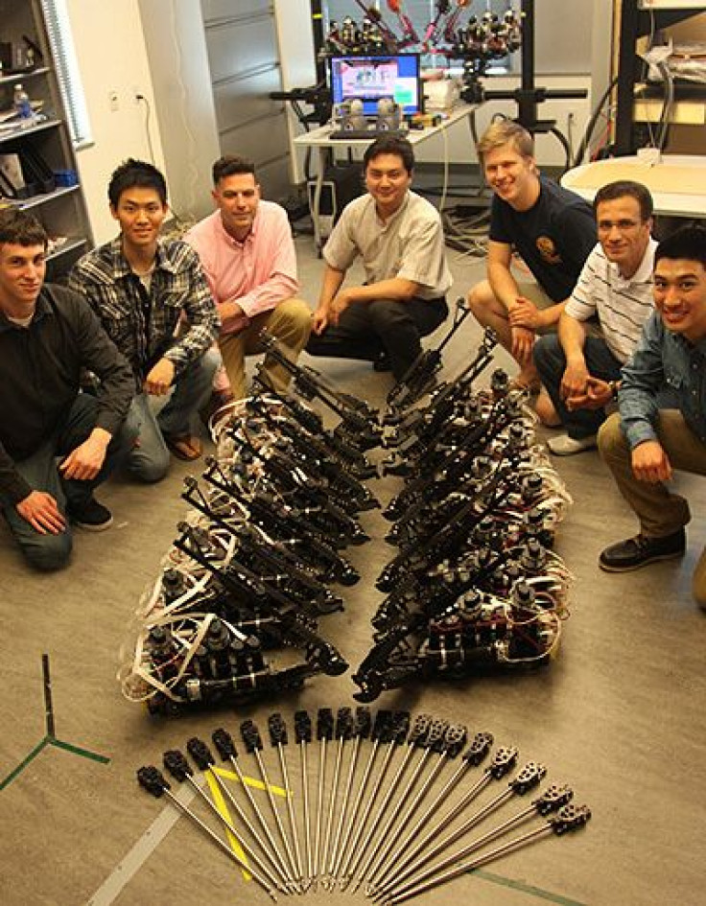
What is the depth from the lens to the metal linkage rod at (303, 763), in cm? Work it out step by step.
Edge pixels: (305, 711), (304, 878)
Physical size parallel to the image plane ≈ 37.0 cm
Apparent size = √((305 - 304)² + (878 - 711)²) = 167 px
Focal length ≈ 980 px
Depth = focal length × physical size / apparent size = 980 × 37.0 / 167 = 217.1 cm
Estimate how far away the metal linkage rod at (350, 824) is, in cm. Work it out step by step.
Edge pixels: (386, 710), (333, 877)
Physical size parallel to the image plane ≈ 38.2 cm
Apparent size = √((386 - 333)² + (877 - 710)²) = 175 px
Depth = focal length × physical size / apparent size = 980 × 38.2 / 175 = 213.9 cm
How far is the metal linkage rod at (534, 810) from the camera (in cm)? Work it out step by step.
Edge pixels: (393, 899), (569, 789)
Physical size parallel to the image plane ≈ 41.3 cm
Apparent size = √((569 - 393)² + (899 - 789)²) = 208 px
Depth = focal length × physical size / apparent size = 980 × 41.3 / 208 = 194.6 cm
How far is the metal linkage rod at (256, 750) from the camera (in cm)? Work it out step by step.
Edge pixels: (244, 720), (296, 882)
Physical size parallel to the image plane ≈ 37.4 cm
Apparent size = √((296 - 244)² + (882 - 720)²) = 170 px
Depth = focal length × physical size / apparent size = 980 × 37.4 / 170 = 215.6 cm
